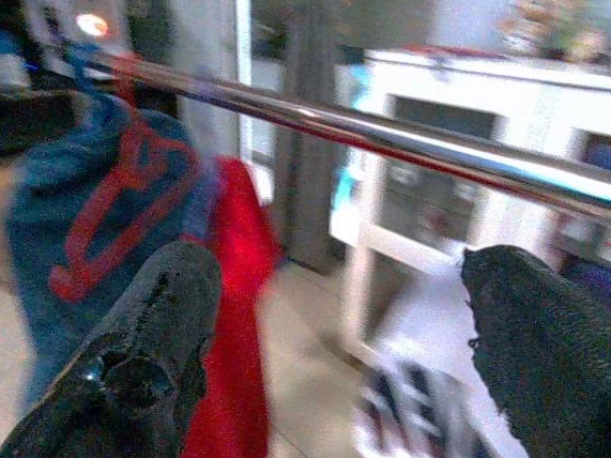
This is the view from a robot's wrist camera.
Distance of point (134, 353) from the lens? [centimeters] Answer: Point (134, 353) has a depth from the camera of 6.3 centimeters.
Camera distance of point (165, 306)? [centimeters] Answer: Along the camera's viewing axis, point (165, 306) is 7.3 centimeters out.
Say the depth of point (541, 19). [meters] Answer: The camera is separated from point (541, 19) by 1.054 meters.
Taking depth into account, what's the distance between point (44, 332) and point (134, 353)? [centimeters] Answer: Taking depth into account, point (44, 332) and point (134, 353) are 44.7 centimeters apart.
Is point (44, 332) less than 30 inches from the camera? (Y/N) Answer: Y
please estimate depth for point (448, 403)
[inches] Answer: Along the camera's viewing axis, point (448, 403) is 13.9 inches out.
